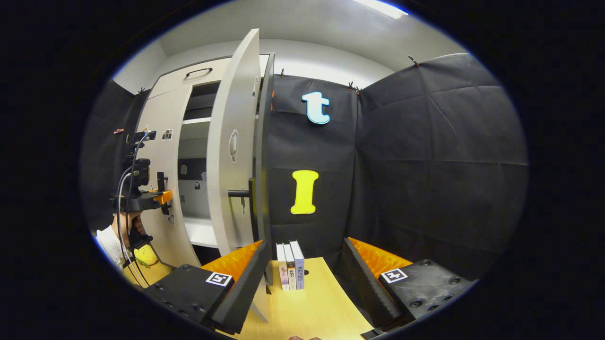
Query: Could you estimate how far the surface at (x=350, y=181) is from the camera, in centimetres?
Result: It's roughly 100.1 centimetres from the lens.
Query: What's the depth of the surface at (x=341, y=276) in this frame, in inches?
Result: Roughly 36.3 inches from the viewpoint.
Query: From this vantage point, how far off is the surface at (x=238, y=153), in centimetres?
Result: It's 22.5 centimetres away.
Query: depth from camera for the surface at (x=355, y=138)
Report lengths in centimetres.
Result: Depth: 101.4 centimetres.
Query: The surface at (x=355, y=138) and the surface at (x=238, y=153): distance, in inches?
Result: ~37.6 inches
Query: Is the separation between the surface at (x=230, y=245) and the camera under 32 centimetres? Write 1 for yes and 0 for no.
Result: 1
